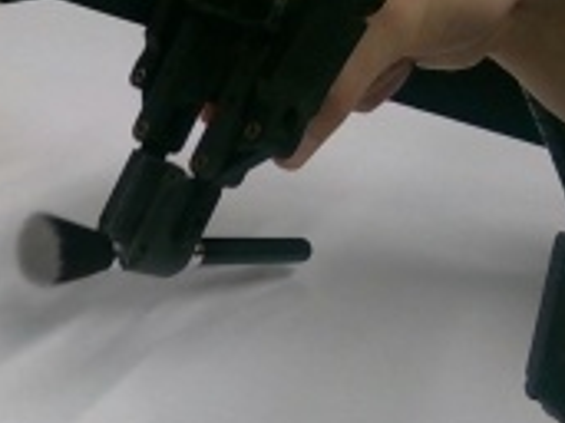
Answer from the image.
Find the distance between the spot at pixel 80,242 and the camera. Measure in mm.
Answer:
I'd estimate 245 mm.
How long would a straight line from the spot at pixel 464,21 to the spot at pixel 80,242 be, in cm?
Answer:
It's about 15.9 cm.
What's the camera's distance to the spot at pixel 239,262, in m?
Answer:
Approximately 0.321 m.
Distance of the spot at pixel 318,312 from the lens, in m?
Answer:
Maybe 0.332 m.
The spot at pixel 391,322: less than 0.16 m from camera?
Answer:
no
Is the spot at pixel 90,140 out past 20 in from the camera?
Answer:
no
